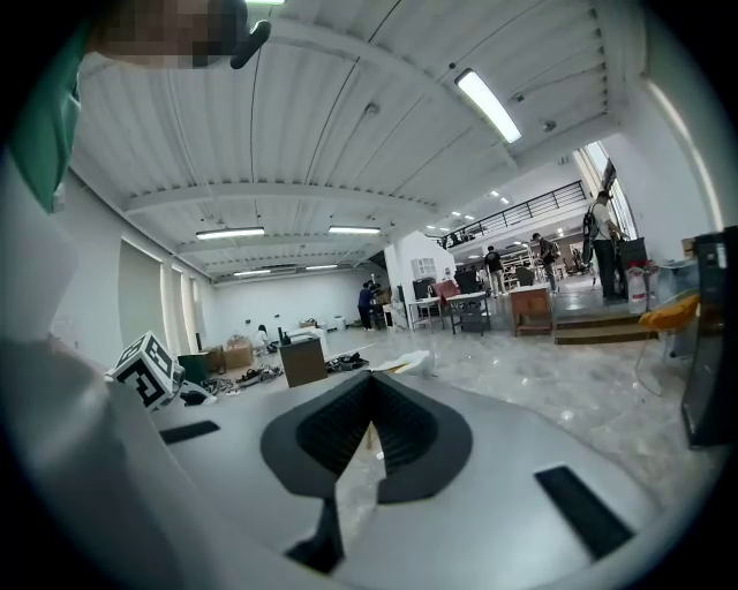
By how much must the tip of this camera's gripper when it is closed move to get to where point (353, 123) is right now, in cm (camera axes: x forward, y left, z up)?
(140.9, 19.1, 185.6)

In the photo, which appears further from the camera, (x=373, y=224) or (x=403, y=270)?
(x=403, y=270)

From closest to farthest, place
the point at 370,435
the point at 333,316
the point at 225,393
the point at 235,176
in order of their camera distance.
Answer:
the point at 370,435 → the point at 235,176 → the point at 225,393 → the point at 333,316

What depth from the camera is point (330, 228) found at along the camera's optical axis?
3.52 m

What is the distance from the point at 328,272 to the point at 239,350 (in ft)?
14.05

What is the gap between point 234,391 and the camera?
222.4 centimetres

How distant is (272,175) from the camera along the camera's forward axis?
2.01 metres

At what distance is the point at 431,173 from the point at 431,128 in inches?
39.82

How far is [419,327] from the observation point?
16.386ft

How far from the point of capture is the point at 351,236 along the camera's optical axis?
499.8 cm

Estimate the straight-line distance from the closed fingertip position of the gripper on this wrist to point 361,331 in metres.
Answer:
6.22

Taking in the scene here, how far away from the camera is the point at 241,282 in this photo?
225.04 inches

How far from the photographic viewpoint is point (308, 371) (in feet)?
6.30

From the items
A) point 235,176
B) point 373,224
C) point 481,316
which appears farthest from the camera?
point 373,224

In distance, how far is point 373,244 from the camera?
5.87 meters

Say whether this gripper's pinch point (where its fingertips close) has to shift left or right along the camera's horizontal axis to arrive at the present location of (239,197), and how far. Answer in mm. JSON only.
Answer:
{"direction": "left", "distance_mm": 1832}

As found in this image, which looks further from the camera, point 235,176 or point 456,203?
point 456,203

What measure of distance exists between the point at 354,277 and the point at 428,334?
416.1cm

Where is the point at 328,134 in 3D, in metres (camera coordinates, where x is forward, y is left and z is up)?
(1.594, 0.495, 1.742)

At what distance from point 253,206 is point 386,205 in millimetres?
2452

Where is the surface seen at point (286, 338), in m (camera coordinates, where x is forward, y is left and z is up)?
(1.951, 1.030, -0.639)

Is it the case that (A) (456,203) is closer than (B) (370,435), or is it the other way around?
(B) (370,435)

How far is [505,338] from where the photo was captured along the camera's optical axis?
256.2 centimetres

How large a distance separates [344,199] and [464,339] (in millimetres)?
3432

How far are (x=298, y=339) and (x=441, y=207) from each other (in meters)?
3.99

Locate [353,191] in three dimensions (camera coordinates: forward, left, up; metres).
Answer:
(2.803, 0.309, 1.632)

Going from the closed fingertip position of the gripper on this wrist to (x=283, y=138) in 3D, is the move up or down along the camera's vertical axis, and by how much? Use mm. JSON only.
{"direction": "up", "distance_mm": 1719}
